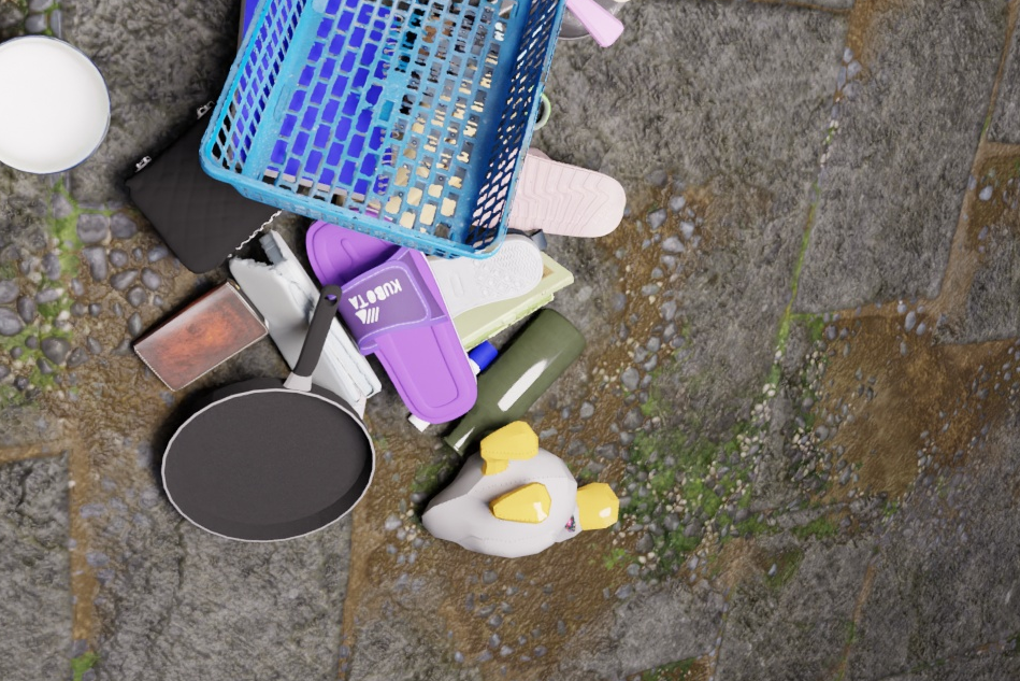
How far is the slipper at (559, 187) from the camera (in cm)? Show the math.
Edge pixels: (515, 186), (624, 213)
True span across the line of sight ≈ 12.7 cm
Span in pixels = sqrt((624 - 515)^2 + (213 - 186)^2) = 112 px
Focal length ≈ 990 px
Depth = focal length * true span / span in pixels = 990 * 12.7 / 112 = 112.3 cm
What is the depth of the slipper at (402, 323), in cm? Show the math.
Edge pixels: (324, 221), (444, 422)
True span across the line of sight ≈ 24.3 cm
Span in pixels = sqrt((444 - 324)^2 + (422 - 221)^2) = 234 px
Depth = focal length * true span / span in pixels = 990 * 24.3 / 234 = 102.8 cm
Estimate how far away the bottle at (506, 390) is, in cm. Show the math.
Edge pixels: (570, 321), (452, 448)
True span across the line of sight ≈ 21.0 cm
Span in pixels = sqrt((570 - 452)^2 + (448 - 321)^2) = 173 px
Depth = focal length * true span / span in pixels = 990 * 21.0 / 173 = 120.2 cm
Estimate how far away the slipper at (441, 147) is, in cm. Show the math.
Edge pixels: (314, 157), (523, 156)
True span across the line of sight ≈ 21.7 cm
Span in pixels = sqrt((523 - 314)^2 + (157 - 156)^2) = 209 px
Depth = focal length * true span / span in pixels = 990 * 21.7 / 209 = 102.8 cm
